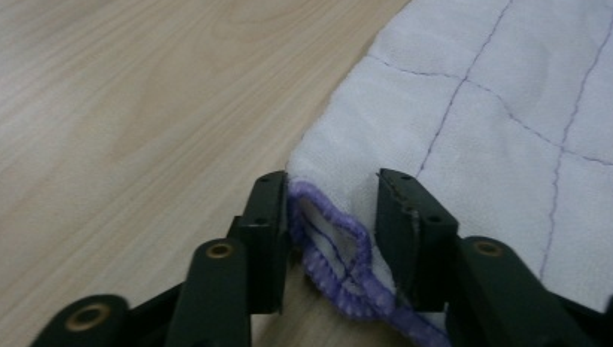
how far apart point (51, 81) and point (537, 244)
[1] 908 mm [2] 421 mm [3] 195 mm
Answer: [3] 195 mm
The bunched purple hem at (330, 247) — depth?
[1] 90 mm [2] 391 mm [3] 813 mm [4] 188 mm
Answer: [1] 90 mm
Nearer to camera: point (564, 75), or point (157, 12)?
[1] point (564, 75) [2] point (157, 12)
Answer: [1] point (564, 75)
Tell me the distance from the viewpoint to point (312, 255).
[1] 89 mm [2] 48 mm [3] 165 mm [4] 26 mm
Answer: [1] 89 mm
